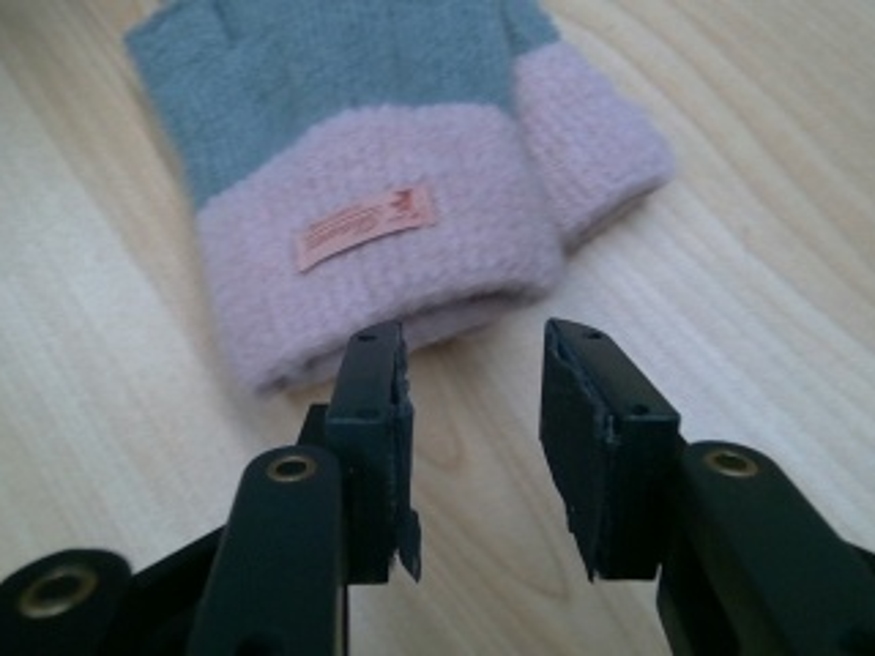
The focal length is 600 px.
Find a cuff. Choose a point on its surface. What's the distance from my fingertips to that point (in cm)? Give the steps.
Where the fingertips would meet: pixel (469, 362), depth ≈ 11.2 cm
Cuff: pixel (378, 233), depth ≈ 13.4 cm
Ahead = object depth - fingertip depth = 13.4 - 11.2 = 2.2 cm
Right of the fingertips ≈ -1.9 cm
Down from the fingertips ≈ -2.8 cm
Straight-line distance = √(ahead² + right² + down²) = √(2.2² + (-1.9)² + (-2.8)²) = 4.0 cm
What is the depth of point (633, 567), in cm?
7.6
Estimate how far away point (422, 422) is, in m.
0.151
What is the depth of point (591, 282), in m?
0.161
